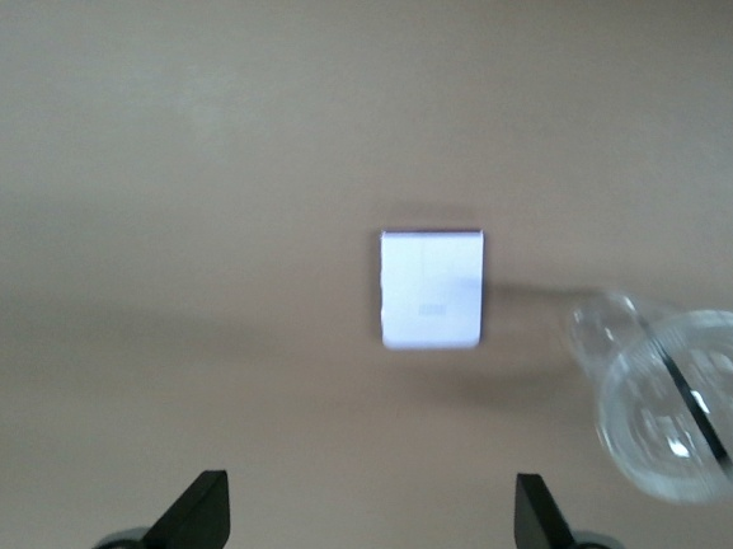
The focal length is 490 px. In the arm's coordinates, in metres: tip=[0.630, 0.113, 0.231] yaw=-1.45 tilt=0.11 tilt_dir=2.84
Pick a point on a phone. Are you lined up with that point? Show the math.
Phone: at (432, 291)
Where the gripper would land: (406, 321)
Gap right in the picture ≈ 0.020 m
Gap up in the picture ≈ 0.024 m
Picture right, in the arm's axes = (cos(yaw), sin(yaw)) = (cos(-1.45), sin(-1.45)) = (0.121, -0.993)
Picture up, in the arm's axes = (-sin(yaw), cos(yaw)) = (0.993, 0.121)
Move = gap right × picture right + gap up × picture up = 0.020 × (0.121, -0.993) + 0.024 × (0.993, 0.121) = (0.026, -0.017) m
Goal = tip + move = (0.630, 0.113) + (0.026, -0.017) = (0.656, 0.096) m
Distance to move = √(0.026² + (-0.017)²) = 0.031 m
Lined up (within 0.02 m)? 0.031 ≥ 0.02, so no
